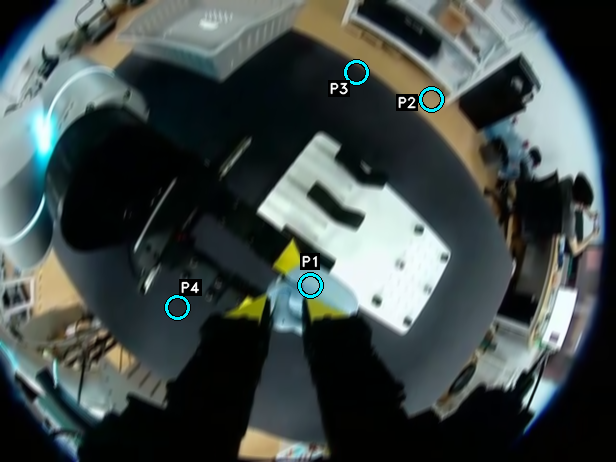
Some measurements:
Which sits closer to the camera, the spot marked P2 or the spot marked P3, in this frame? The spot marked P3
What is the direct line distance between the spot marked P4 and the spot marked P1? 22.4 cm
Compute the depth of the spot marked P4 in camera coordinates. 23.2 cm
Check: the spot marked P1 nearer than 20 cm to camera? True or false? True
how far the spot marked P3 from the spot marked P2 152.0 cm
